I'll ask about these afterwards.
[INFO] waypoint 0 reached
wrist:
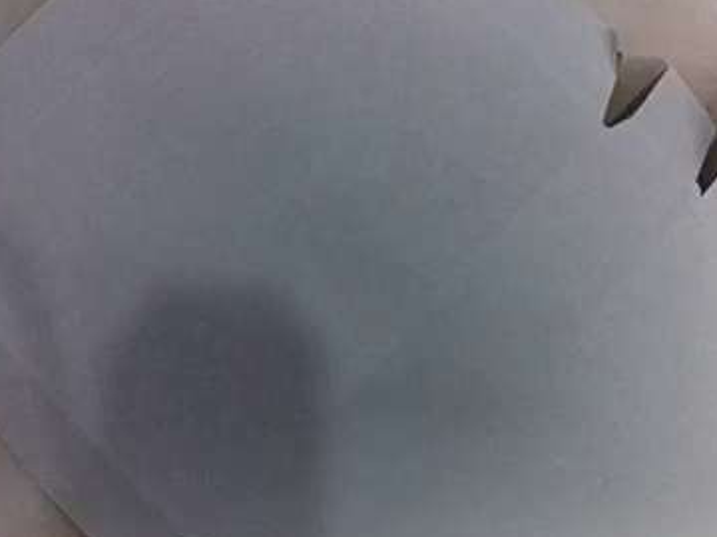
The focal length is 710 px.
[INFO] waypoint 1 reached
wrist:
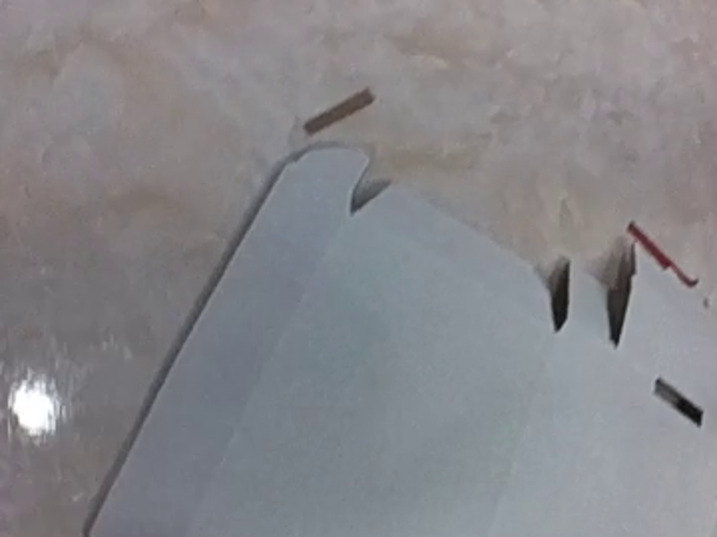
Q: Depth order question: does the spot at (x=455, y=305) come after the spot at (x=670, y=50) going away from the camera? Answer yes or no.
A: No
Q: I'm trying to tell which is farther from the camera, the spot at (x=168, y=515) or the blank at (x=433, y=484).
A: The blank at (x=433, y=484)
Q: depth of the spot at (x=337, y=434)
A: 0.206 m
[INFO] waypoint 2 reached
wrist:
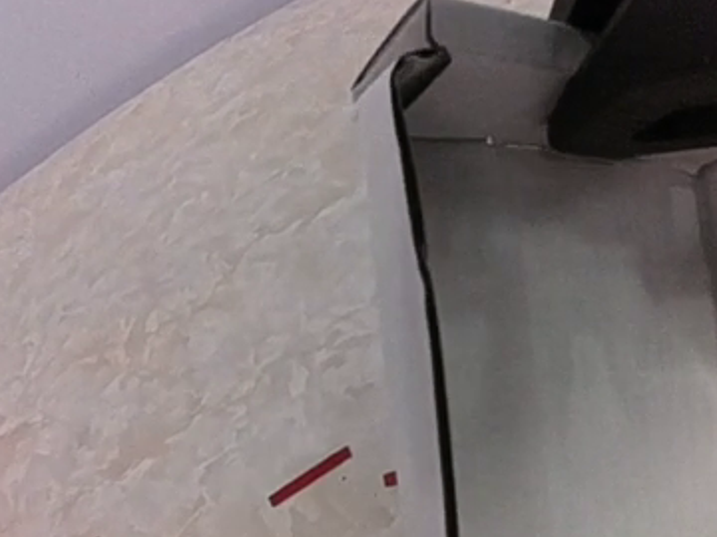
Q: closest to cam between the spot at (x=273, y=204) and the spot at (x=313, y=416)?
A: The spot at (x=313, y=416)
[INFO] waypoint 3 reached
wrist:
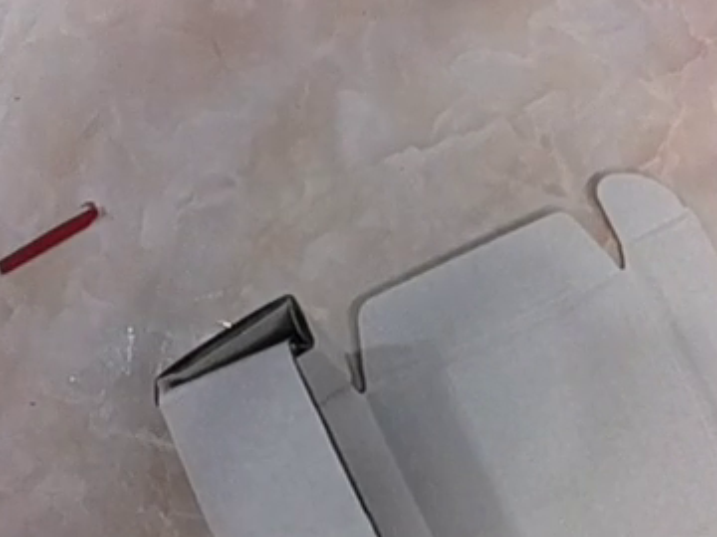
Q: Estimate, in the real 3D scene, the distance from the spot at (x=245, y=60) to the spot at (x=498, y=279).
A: 0.102 m
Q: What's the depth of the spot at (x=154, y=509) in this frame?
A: 0.184 m
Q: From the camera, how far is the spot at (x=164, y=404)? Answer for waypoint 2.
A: 0.294 m
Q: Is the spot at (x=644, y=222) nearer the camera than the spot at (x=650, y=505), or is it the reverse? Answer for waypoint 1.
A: The spot at (x=650, y=505)
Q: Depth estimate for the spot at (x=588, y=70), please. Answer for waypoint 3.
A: 0.198 m
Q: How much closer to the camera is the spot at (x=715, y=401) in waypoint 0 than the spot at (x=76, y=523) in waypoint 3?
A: 0.047 m
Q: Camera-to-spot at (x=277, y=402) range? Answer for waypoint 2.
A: 0.275 m
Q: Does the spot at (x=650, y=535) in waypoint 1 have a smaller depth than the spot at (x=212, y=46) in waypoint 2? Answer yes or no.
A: Yes
